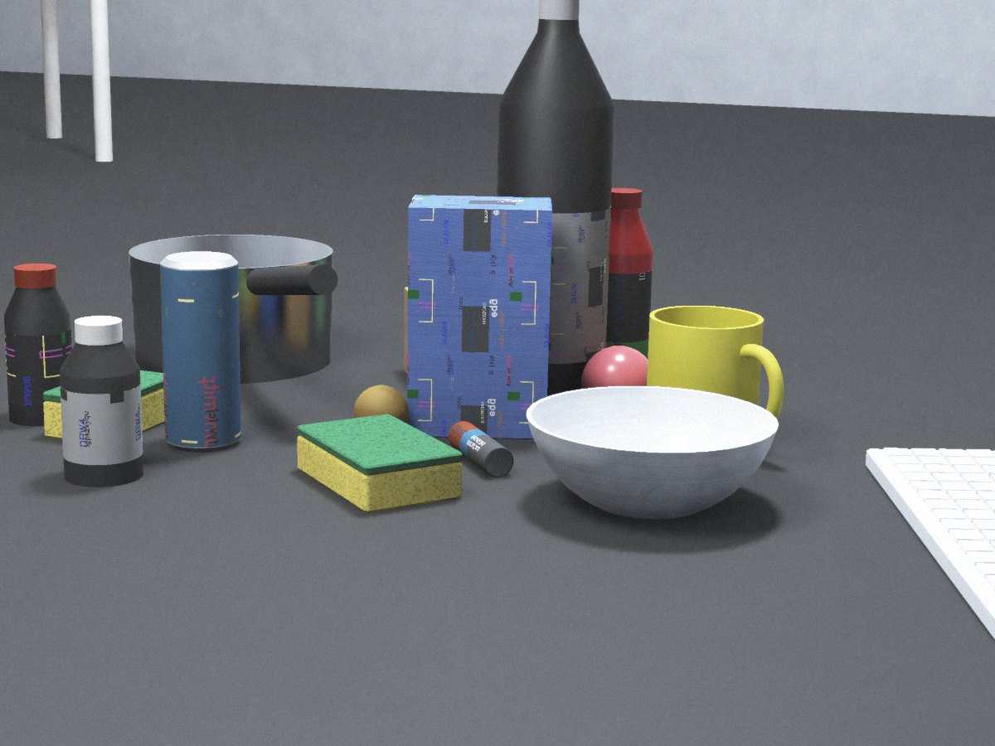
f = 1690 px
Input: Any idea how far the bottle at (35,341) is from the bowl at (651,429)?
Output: About 0.45 m.
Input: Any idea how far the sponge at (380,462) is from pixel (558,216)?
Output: About 0.29 m.
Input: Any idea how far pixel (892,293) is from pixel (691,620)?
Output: About 0.99 m.
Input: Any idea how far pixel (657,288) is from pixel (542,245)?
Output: About 0.62 m.
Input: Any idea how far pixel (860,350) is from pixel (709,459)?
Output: About 0.57 m.
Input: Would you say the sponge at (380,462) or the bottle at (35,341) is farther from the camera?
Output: The bottle.
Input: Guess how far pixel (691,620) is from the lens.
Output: About 0.90 m.
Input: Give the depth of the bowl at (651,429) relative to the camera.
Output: About 1.15 m.
